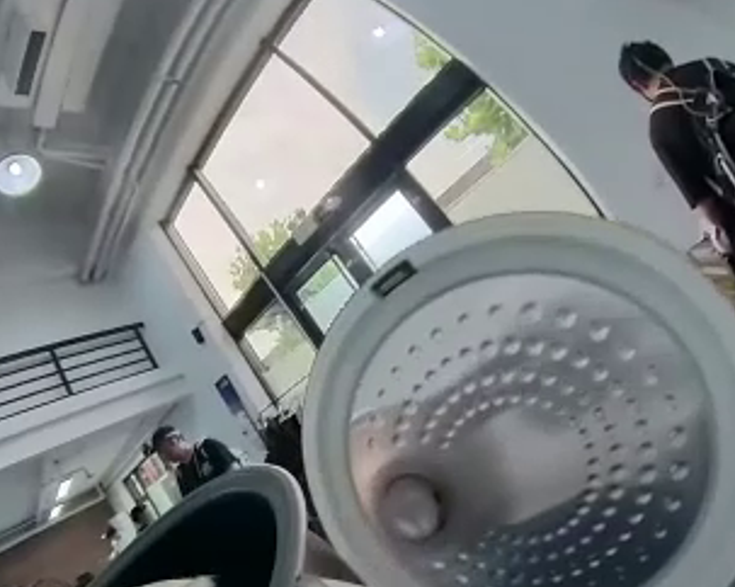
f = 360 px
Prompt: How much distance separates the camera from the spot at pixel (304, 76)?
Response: roughly 3.53 m

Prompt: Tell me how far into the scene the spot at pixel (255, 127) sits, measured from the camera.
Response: roughly 3.89 m

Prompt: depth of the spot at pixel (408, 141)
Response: roughly 3.14 m

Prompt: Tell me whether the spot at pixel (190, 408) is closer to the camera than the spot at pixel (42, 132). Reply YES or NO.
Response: NO

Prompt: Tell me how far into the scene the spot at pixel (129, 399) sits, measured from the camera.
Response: roughly 3.71 m

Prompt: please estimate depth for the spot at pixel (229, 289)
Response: roughly 4.28 m

